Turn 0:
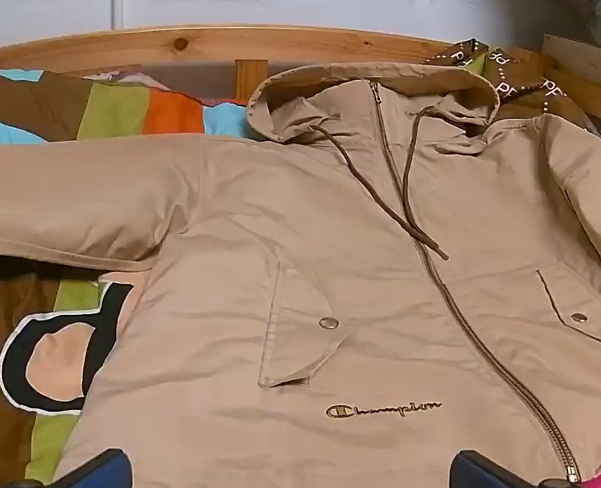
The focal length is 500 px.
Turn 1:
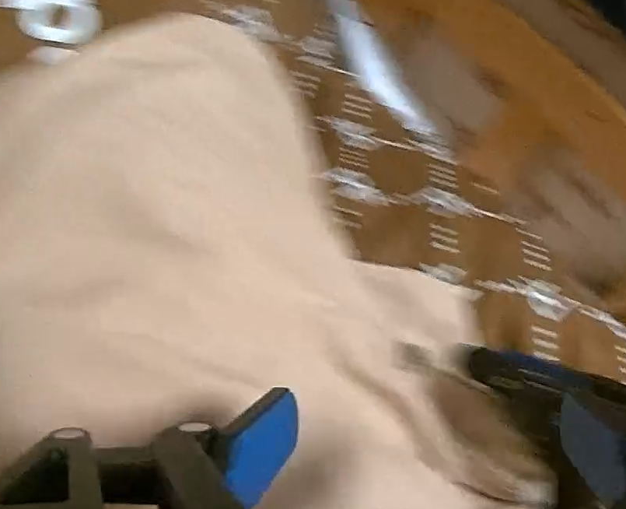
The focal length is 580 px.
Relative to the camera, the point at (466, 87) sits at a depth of 0.545 m.
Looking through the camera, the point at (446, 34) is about 0.536 m away.
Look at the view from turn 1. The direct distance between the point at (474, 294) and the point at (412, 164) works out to 0.134 m.
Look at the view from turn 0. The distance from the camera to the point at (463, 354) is 0.374 m.
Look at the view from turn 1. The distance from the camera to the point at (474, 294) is 0.372 m.
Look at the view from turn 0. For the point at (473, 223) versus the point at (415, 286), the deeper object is the point at (473, 223).
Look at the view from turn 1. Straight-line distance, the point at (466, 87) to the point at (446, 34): 0.057 m.
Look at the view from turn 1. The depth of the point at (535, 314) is 0.368 m.
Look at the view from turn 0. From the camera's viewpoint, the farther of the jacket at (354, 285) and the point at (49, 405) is the jacket at (354, 285).
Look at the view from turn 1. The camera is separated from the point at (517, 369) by 0.265 m.
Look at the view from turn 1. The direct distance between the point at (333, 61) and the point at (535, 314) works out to 0.293 m.
